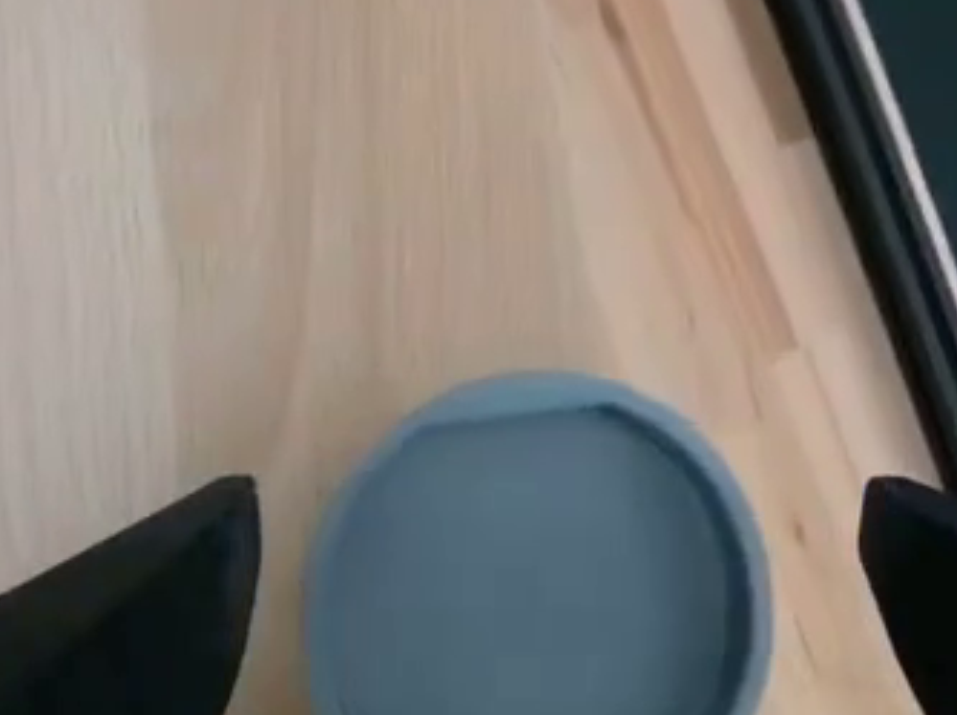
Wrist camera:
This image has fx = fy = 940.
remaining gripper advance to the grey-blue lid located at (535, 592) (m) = 0.012
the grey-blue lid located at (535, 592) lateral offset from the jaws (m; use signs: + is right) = -0.004
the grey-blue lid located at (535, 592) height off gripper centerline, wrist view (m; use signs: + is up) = -0.020
